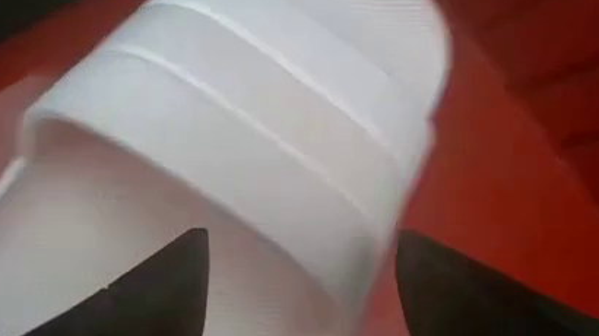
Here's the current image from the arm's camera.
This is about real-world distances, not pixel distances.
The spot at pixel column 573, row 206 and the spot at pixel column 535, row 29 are 8.5 centimeters apart.
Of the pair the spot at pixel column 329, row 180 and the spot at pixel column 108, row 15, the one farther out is the spot at pixel column 108, row 15.
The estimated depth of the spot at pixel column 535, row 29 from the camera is 20.0 centimeters.
